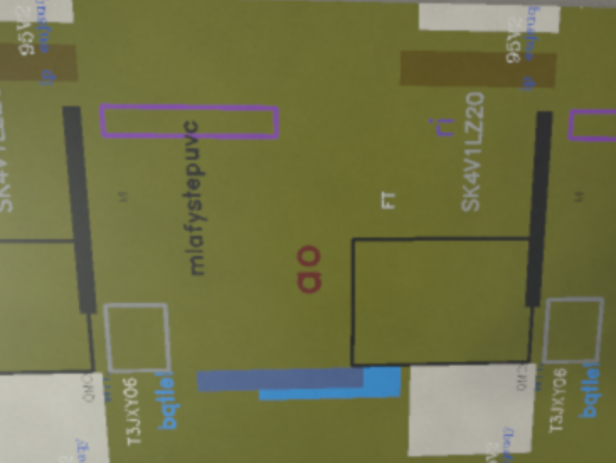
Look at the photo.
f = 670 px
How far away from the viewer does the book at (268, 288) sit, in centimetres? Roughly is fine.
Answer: Approx. 18 centimetres.
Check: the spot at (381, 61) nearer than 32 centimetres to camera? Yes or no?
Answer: Yes.
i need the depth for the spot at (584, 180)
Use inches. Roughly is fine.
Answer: Approx. 7 inches.
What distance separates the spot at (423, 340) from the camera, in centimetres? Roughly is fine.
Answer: Approx. 18 centimetres.
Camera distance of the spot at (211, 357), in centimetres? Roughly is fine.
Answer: Approx. 19 centimetres.
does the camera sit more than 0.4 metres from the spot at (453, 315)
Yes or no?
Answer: No.
